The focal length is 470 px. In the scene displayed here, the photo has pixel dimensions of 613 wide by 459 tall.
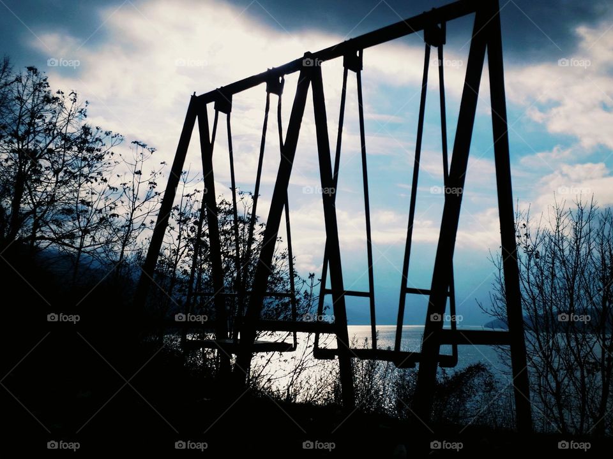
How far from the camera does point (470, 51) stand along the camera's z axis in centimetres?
290

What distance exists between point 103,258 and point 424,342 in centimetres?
823

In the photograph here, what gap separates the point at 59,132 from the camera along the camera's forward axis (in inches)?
390

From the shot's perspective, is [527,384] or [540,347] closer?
[527,384]

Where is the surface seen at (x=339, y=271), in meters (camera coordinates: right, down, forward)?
(0.28, 0.37, 4.06)

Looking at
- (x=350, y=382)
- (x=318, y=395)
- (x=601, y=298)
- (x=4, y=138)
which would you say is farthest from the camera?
(x=4, y=138)

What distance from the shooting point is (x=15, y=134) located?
9867mm

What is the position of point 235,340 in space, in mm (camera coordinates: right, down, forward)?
(-577, 911, 3852)

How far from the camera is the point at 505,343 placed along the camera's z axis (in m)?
3.10

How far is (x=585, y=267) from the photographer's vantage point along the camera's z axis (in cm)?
826

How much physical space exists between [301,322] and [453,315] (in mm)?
1215

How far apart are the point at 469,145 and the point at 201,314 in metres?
3.70

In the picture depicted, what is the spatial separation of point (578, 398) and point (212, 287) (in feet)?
22.0

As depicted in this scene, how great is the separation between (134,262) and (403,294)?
575 cm

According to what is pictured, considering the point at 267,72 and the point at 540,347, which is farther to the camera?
the point at 540,347

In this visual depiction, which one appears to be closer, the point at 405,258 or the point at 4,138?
the point at 405,258

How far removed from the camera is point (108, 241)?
31.0ft

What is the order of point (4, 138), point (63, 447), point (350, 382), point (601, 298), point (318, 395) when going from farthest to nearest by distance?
point (4, 138) → point (601, 298) → point (318, 395) → point (350, 382) → point (63, 447)

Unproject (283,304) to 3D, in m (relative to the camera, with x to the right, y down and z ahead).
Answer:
(-0.26, 0.87, 5.43)

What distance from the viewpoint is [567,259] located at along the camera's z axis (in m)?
8.32

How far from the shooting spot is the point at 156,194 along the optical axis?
8648 mm

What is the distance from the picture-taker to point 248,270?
5.16 metres

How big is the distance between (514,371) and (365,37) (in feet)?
9.00
